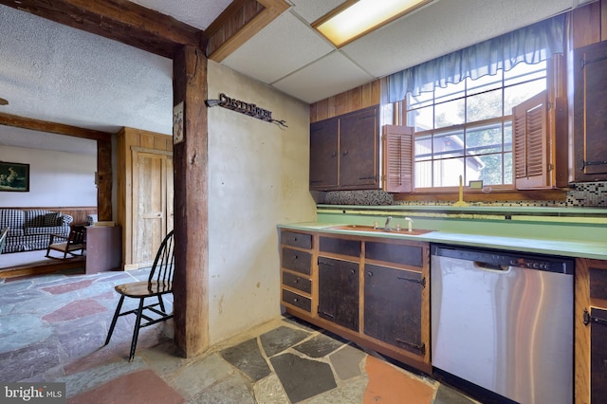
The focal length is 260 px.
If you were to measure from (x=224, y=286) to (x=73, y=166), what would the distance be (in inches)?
321

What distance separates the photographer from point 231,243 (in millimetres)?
2281

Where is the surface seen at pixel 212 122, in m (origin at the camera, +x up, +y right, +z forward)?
(0.66, -0.76, 2.14)

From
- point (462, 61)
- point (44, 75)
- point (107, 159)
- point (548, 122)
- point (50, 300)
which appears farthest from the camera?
point (107, 159)

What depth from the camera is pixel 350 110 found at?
2709 millimetres

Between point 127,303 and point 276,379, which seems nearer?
point 276,379

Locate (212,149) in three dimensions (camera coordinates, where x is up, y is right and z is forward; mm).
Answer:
(440, -757, 2133)

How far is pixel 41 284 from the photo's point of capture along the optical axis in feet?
11.8

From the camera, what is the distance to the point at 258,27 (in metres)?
1.70

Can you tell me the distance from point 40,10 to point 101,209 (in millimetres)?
4219

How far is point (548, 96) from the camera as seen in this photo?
1675mm

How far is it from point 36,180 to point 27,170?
32 cm

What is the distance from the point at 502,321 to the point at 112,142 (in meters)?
6.14

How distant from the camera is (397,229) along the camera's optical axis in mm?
2312

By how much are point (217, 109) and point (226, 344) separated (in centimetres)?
198

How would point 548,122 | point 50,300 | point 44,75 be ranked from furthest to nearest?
1. point 50,300
2. point 44,75
3. point 548,122

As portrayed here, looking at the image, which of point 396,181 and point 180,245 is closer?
point 180,245

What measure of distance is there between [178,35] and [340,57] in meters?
1.24

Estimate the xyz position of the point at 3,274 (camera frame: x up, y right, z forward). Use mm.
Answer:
(-1114, -4607, 3914)

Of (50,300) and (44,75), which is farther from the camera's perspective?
(50,300)

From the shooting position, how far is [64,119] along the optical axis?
13.2 ft

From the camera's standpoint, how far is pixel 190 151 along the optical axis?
1.98 metres

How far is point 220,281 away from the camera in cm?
219
